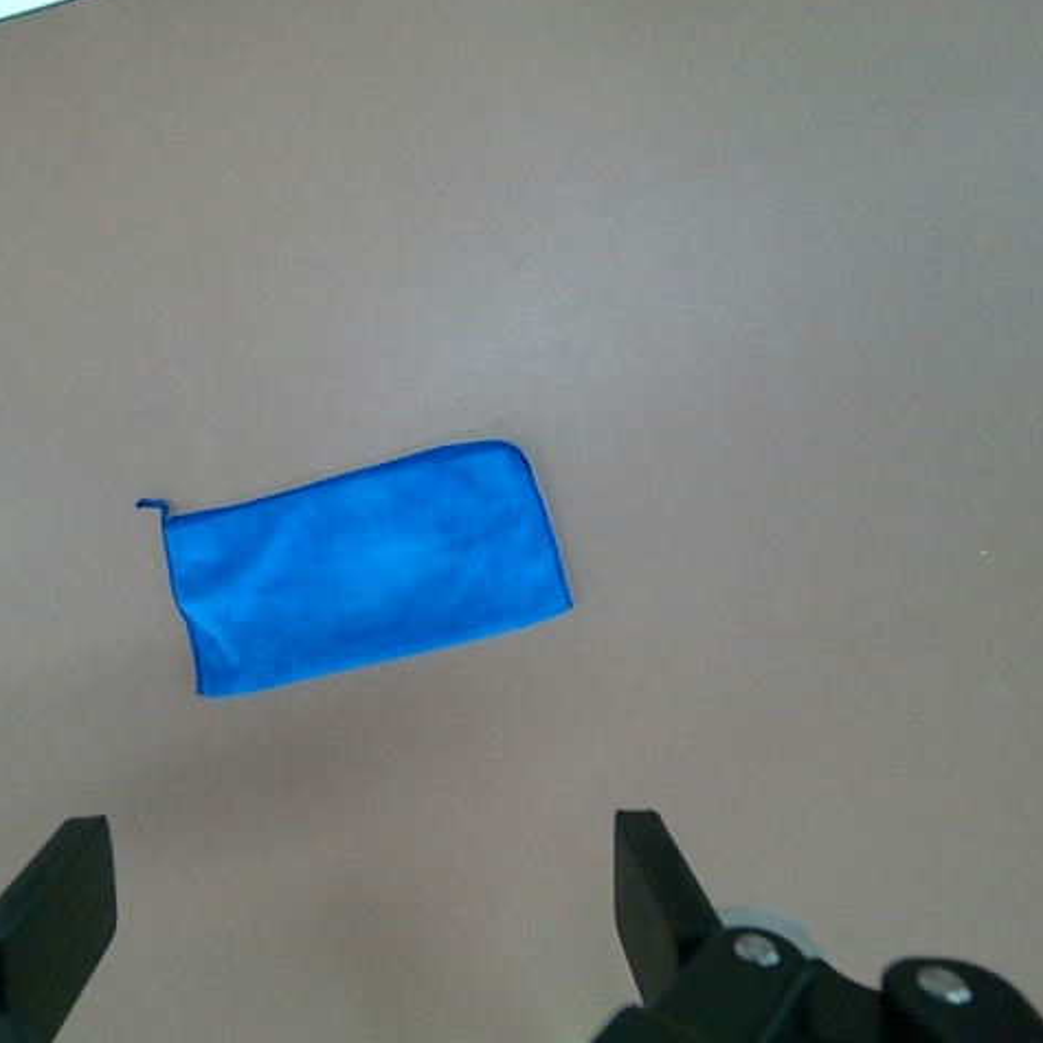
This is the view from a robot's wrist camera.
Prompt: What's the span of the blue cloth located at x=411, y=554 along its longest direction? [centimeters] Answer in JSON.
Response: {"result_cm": 29.4}

